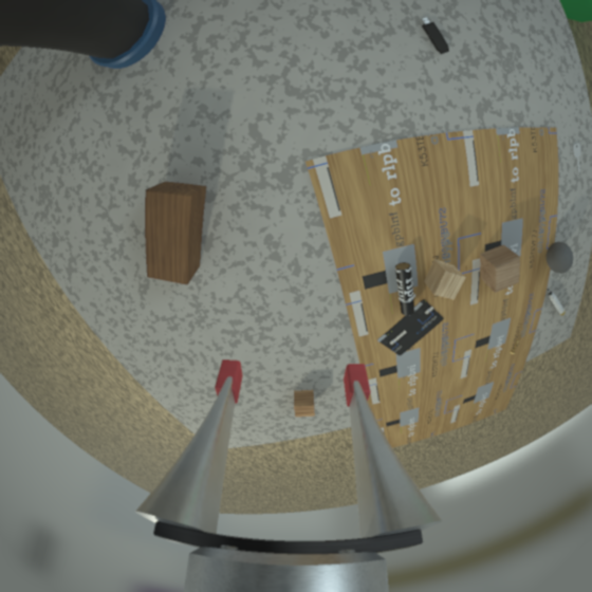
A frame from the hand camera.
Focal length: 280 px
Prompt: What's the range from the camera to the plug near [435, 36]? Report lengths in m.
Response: Approx. 0.161 meters

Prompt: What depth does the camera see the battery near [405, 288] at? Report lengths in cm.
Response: Approx. 30.0 centimeters

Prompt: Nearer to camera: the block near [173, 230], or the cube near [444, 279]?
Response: The block

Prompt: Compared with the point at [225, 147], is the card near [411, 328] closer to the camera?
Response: No

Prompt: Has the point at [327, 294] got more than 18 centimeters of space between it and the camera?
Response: Yes

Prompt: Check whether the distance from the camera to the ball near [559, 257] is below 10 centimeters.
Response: No

